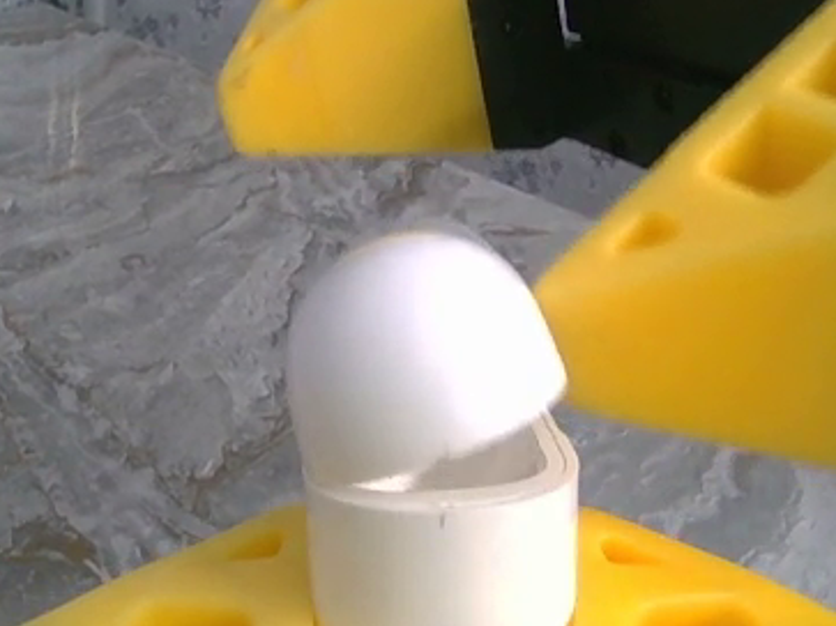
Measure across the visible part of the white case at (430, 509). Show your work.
Actual size: about 1.9 cm
Endpoints: (306, 524), (576, 492)
Size in the image = sqrt((576 - 306)^2 + (524 - 492)^2) = 272 px
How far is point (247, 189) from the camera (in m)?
0.568
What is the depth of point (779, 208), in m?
0.072
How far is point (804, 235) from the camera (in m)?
0.070
